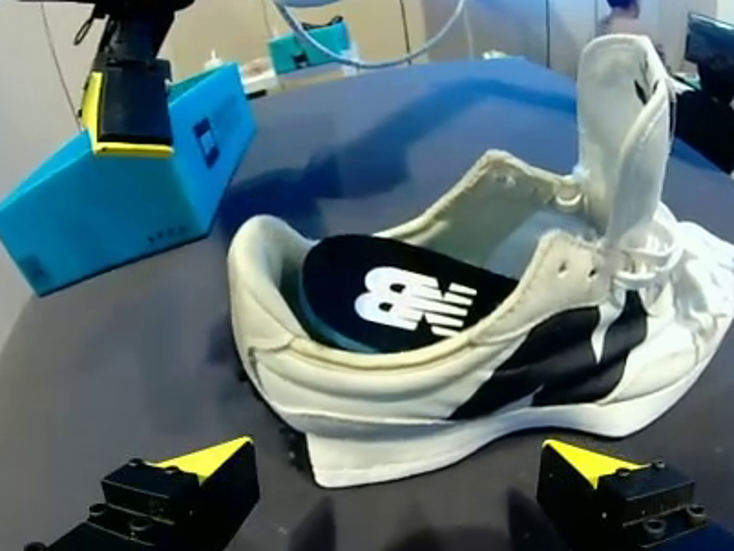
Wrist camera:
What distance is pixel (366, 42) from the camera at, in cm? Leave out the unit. 199.4
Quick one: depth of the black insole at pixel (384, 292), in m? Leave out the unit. 0.149
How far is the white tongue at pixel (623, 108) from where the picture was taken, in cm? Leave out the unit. 11.3
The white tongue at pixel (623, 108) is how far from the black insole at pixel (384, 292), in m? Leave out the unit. 0.120
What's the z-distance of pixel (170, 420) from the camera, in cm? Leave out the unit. 21.9
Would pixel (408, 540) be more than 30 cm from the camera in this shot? No
